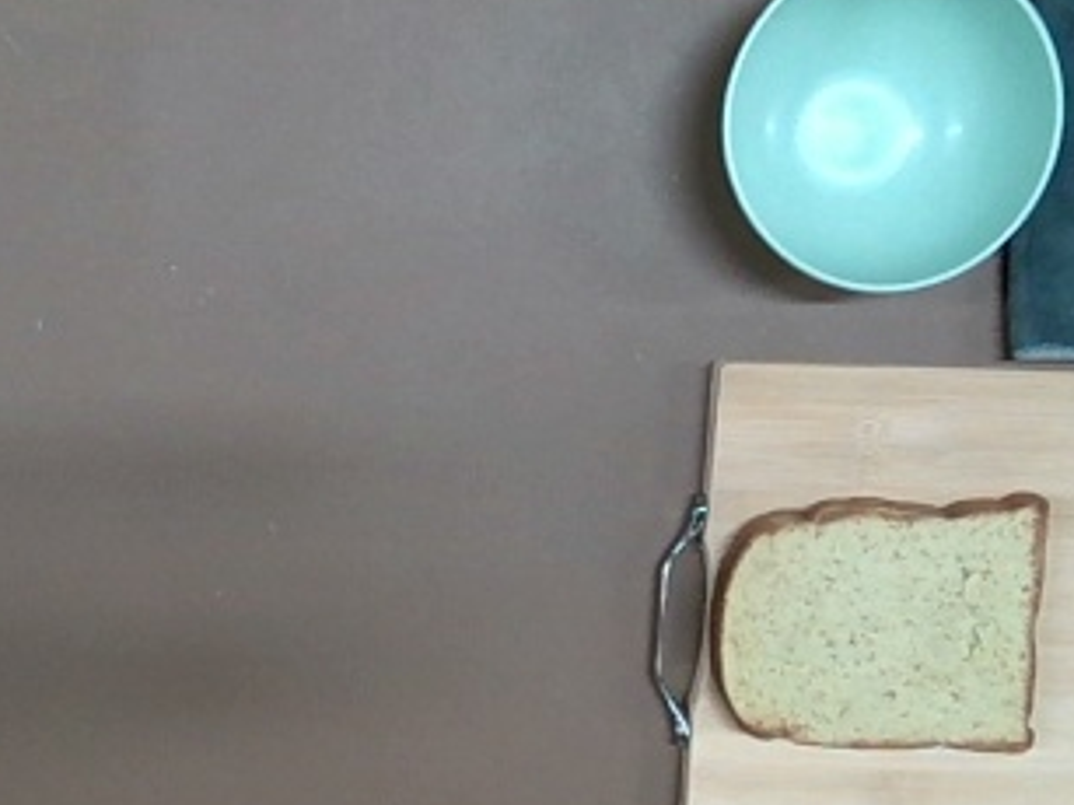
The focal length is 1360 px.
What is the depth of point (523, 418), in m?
0.60
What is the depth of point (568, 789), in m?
0.63
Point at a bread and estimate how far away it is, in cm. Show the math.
Pixel: (876, 621)
Endpoints: (715, 616), (1034, 623)
Span in pixels = sqrt((1034 - 715)^2 + (623 - 616)^2) = 319 px
Physical span ≈ 14.7 cm
Depth = focal length * physical span / span in pixels = 1360 * 14.7 / 319 = 62.7 cm
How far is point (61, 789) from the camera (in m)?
0.64
